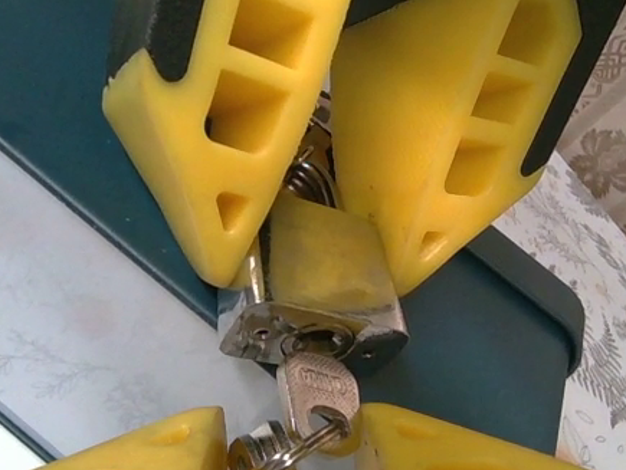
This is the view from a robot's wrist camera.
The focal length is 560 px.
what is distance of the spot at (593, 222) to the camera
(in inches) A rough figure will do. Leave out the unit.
20
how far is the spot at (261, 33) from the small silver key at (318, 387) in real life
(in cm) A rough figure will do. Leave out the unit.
5
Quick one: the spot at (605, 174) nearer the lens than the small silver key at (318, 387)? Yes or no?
no
